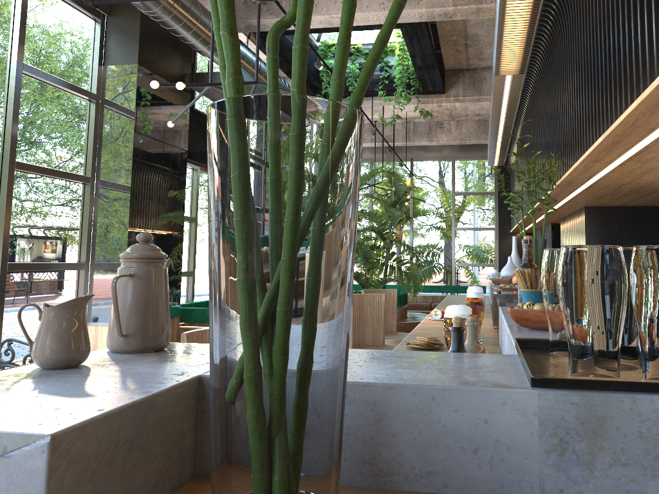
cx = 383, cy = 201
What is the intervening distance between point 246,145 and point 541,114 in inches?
238

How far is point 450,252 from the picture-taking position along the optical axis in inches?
514

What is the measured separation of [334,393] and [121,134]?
18.1 feet

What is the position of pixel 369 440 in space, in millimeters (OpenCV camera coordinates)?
(-22, 354, 844)

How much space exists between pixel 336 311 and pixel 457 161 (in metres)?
12.8

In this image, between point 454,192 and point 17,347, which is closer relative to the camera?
point 17,347

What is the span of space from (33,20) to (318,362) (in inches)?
212

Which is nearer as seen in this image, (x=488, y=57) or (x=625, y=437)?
(x=625, y=437)

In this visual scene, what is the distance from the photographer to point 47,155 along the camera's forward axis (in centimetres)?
500

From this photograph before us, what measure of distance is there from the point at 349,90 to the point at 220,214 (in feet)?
27.2

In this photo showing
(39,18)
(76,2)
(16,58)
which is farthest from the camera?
(76,2)

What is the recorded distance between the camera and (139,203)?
559cm

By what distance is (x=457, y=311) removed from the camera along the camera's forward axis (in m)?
2.08

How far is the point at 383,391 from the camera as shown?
2.79ft

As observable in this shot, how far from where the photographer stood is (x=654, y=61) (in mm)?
2281

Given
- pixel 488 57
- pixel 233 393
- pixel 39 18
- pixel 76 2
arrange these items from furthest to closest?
pixel 488 57 → pixel 76 2 → pixel 39 18 → pixel 233 393

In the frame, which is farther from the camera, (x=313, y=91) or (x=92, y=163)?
(x=313, y=91)

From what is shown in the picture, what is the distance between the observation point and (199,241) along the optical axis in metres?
7.70

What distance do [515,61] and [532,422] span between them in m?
2.14

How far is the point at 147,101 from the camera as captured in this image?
5735 millimetres

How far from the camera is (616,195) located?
18.1 feet

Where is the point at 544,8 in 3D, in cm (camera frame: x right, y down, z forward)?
(132, -160, 472)

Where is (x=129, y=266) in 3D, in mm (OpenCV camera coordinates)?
(-497, 128, 1117)
